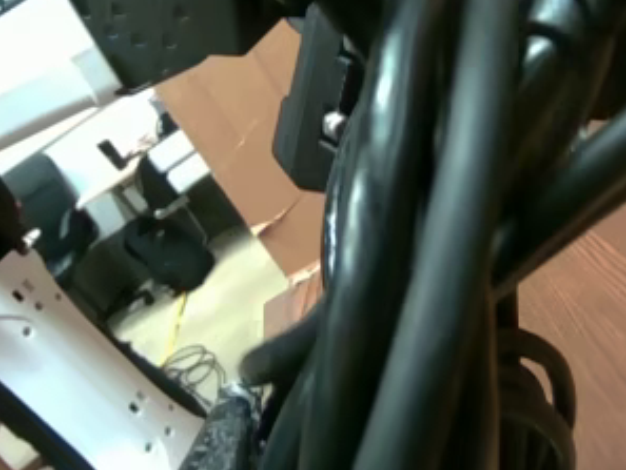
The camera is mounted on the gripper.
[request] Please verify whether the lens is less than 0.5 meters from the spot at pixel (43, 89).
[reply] yes
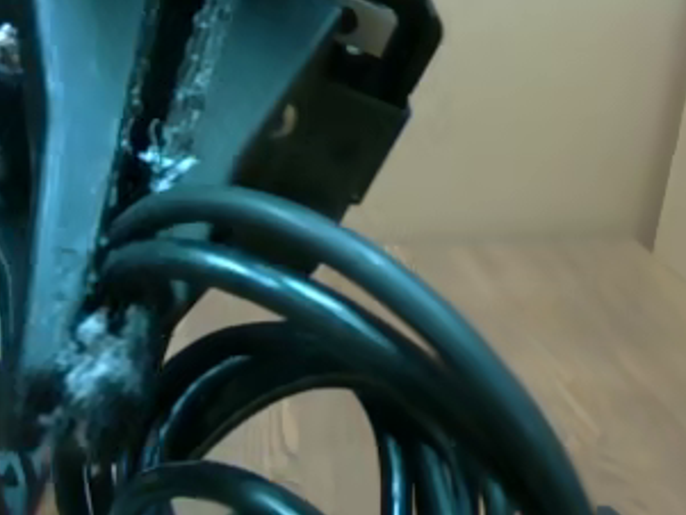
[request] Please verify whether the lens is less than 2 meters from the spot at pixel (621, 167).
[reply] yes
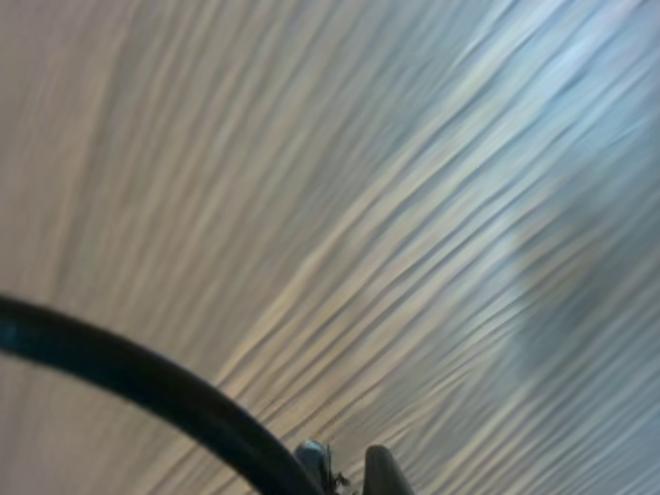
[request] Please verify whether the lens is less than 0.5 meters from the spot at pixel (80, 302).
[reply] yes
